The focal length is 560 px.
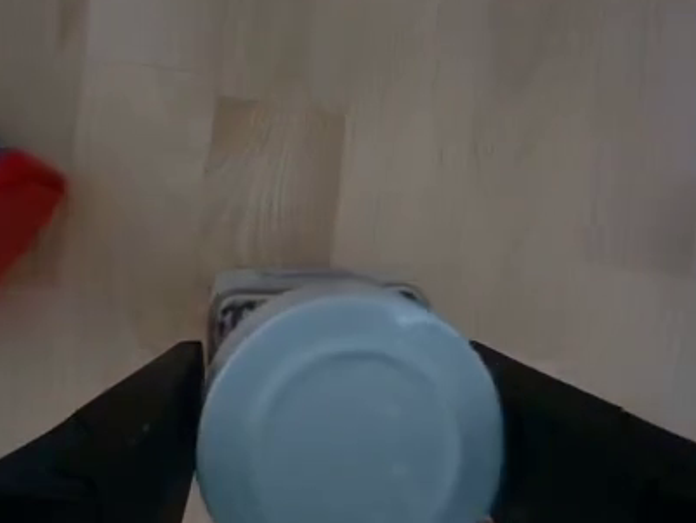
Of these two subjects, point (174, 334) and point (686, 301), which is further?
point (686, 301)

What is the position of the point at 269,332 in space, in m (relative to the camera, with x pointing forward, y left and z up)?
(0.079, 0.011, -0.010)

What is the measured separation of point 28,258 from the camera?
0.534 feet

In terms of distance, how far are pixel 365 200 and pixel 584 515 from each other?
0.418 feet

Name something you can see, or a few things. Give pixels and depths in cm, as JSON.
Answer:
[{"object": "white lid", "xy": [348, 426], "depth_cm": 7.9}]

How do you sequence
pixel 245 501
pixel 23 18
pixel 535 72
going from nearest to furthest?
pixel 245 501
pixel 23 18
pixel 535 72

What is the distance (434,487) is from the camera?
8.1cm

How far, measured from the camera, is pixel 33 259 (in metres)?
0.163

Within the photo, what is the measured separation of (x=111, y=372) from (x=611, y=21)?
203mm

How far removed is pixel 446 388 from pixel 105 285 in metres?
0.125

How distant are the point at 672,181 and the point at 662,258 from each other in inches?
1.05

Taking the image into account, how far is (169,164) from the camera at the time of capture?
0.562 ft

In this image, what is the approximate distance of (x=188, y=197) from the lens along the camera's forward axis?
0.173 m

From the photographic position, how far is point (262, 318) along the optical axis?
81mm

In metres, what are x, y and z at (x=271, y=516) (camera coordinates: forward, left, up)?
(0.077, 0.011, -0.036)

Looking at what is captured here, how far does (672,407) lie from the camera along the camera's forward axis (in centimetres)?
21.4

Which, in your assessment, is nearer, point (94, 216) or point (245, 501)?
point (245, 501)

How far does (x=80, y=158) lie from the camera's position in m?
0.165
